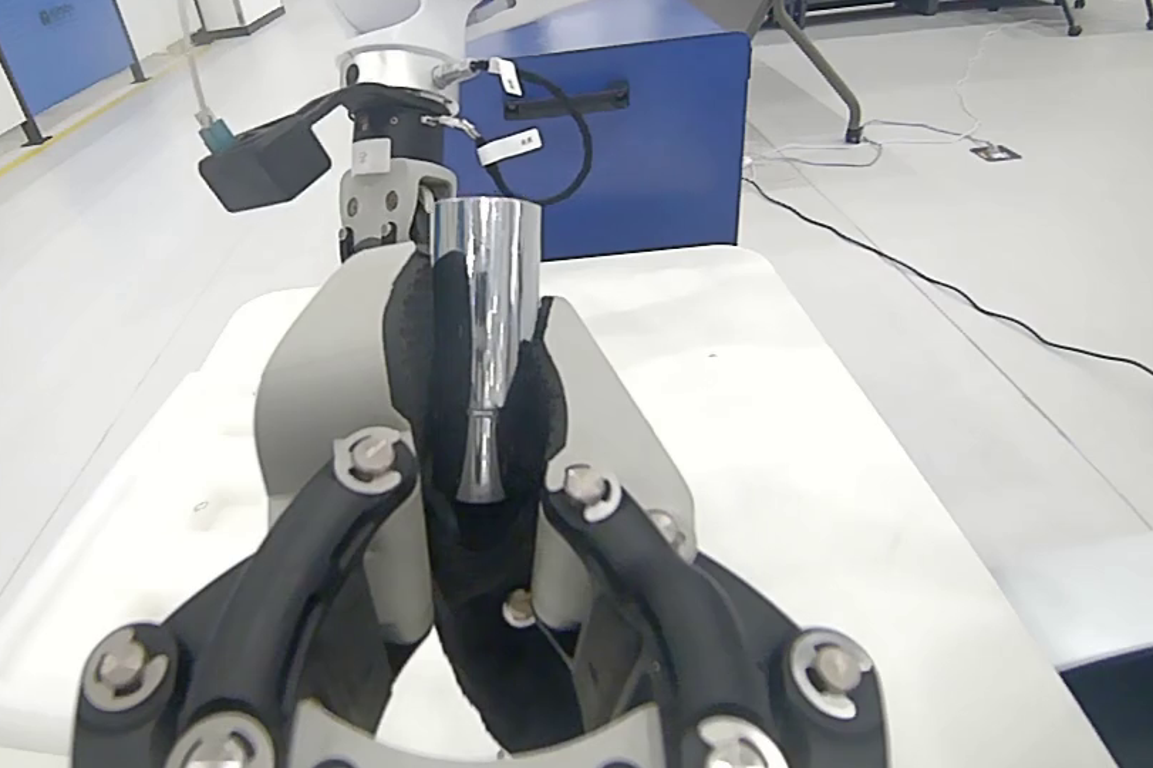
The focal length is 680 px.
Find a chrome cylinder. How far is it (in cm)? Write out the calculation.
Pixel: (484, 239)
Edge pixels: (486, 196), (486, 502)
Size in pixels = 502 − 196 = 306 px
Real size ≈ 5.6 cm
Distance = focal length × real size ÷ size in pixels = 680 × 5.6 ÷ 306 = 12.4 cm
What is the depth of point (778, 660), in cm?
7.2
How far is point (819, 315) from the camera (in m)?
1.692
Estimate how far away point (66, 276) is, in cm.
238.7
